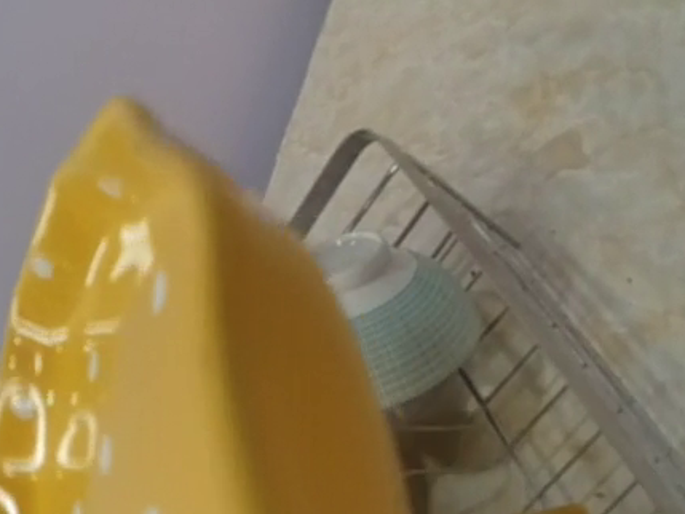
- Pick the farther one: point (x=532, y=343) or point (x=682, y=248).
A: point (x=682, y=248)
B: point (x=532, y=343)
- B
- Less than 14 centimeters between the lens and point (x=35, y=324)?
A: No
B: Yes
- A
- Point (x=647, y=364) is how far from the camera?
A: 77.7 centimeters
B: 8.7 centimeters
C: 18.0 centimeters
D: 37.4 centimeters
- D
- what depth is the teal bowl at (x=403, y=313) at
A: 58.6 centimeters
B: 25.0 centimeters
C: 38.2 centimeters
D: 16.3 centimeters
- C
